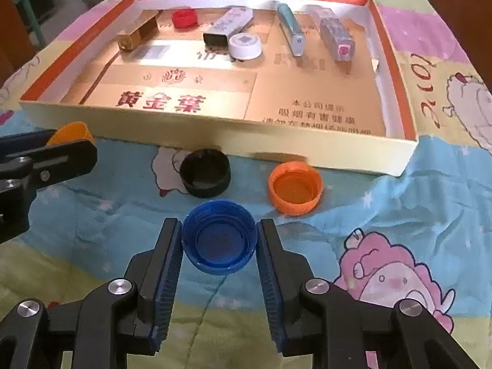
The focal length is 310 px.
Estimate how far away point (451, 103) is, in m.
0.216
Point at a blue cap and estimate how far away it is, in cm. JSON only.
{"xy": [220, 232], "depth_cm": 12.4}
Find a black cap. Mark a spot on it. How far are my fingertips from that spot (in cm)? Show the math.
Where the fingertips would meet: at (224, 232), depth: about 12.9 cm
Black cap: at (206, 169), depth: about 18.8 cm
Ahead = object depth - fingertip depth = 18.8 - 12.9 = 5.9 cm
Right of the fingertips: about -1.0 cm
Down from the fingertips: about -2.3 cm
Distance = sqrt(ahead^2 + right^2 + down^2) = sqrt(5.9^2 + (-1.0)^2 + (-2.3)^2) = 6.4 cm
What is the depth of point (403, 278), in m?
0.133
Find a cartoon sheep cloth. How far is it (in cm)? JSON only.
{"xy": [381, 273], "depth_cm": 13.8}
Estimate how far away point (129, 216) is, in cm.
18.0
